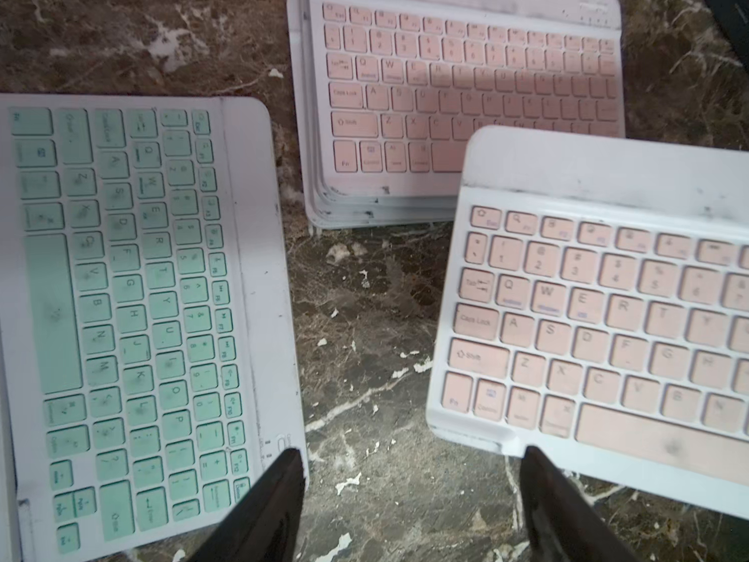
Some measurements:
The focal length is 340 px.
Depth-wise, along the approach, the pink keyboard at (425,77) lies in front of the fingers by 197 mm.
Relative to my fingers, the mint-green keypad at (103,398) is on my left.
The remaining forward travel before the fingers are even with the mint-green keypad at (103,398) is 80 mm.
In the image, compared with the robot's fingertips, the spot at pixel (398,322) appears higher.
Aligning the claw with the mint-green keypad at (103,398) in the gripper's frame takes 175 mm to the left and 59 mm down.
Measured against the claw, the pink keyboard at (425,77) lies right.
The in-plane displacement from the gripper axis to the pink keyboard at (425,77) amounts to 11 mm to the right and 95 mm up.
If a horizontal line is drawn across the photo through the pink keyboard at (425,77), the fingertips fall below it.
